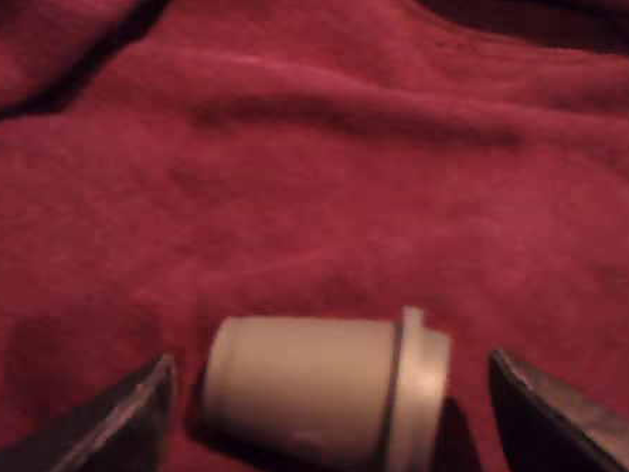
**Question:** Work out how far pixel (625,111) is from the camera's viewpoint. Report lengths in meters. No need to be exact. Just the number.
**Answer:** 0.20

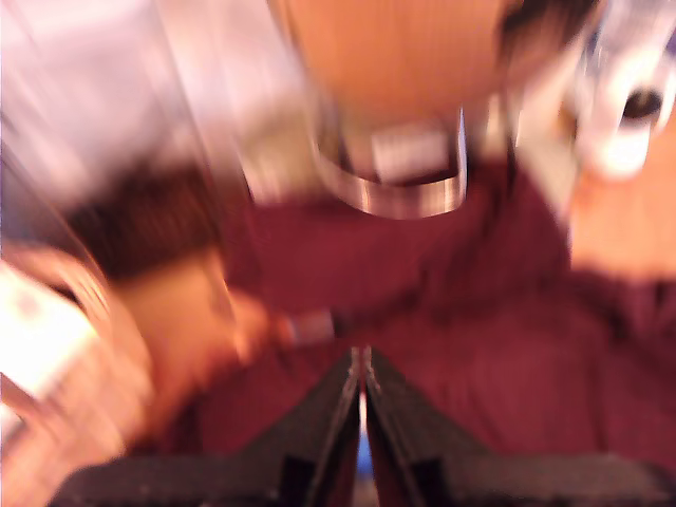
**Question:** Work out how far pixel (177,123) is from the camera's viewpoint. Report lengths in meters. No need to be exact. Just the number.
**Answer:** 0.49

